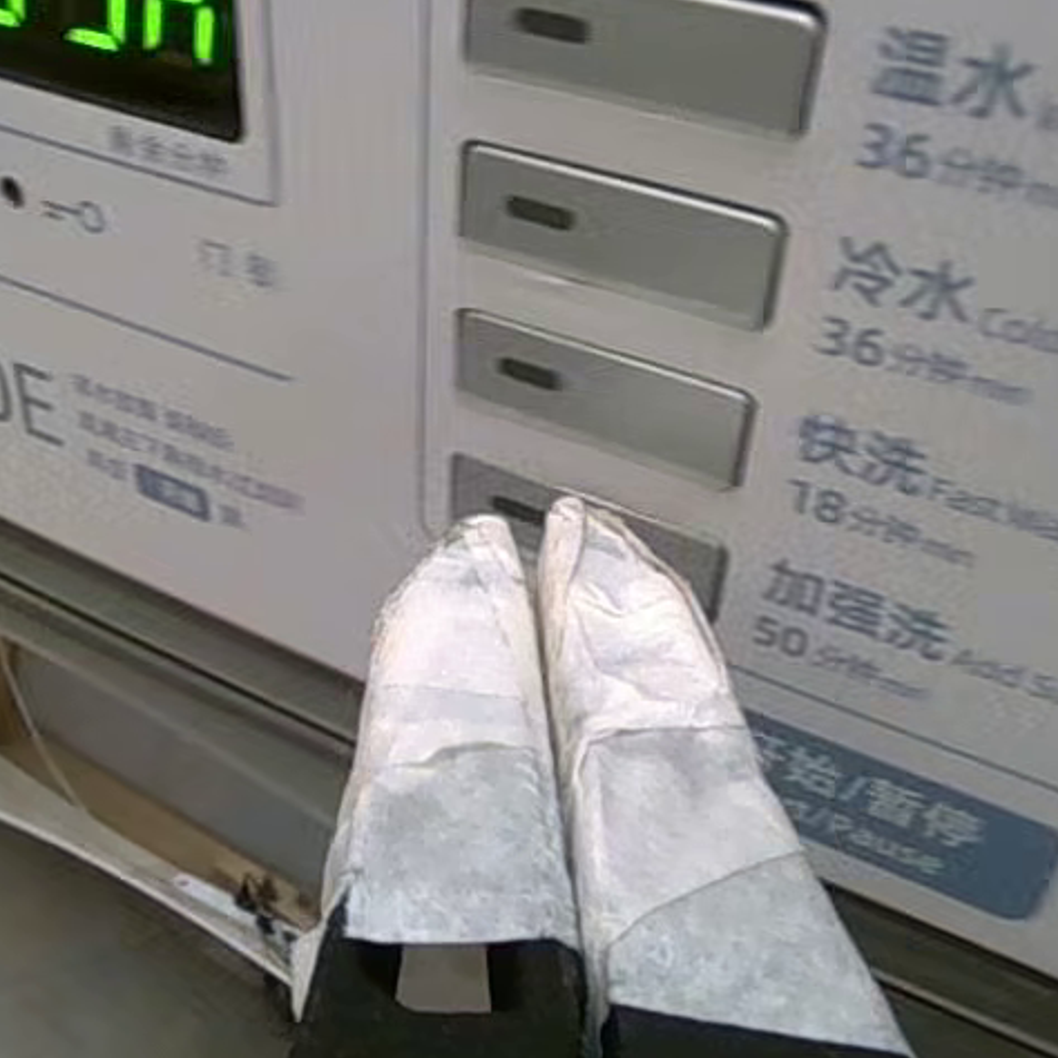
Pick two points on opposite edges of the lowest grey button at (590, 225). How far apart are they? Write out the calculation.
True span ≈ 2.8 cm
Edges: (463, 190), (775, 276)
Apparent span = √((775 − 463)² + (276 − 190)²) = 324 px
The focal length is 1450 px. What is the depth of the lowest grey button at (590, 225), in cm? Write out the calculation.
Distance = focal length × true span / apparent span = 1450 × 2.8 / 324 = 12.5 cm
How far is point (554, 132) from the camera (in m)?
0.118
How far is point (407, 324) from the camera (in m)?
0.137
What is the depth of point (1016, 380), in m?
0.109
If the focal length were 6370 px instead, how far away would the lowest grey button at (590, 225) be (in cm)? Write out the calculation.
Distance = focal length × true span / apparent span = 6370 × 2.8 / 324 = 55.0 cm
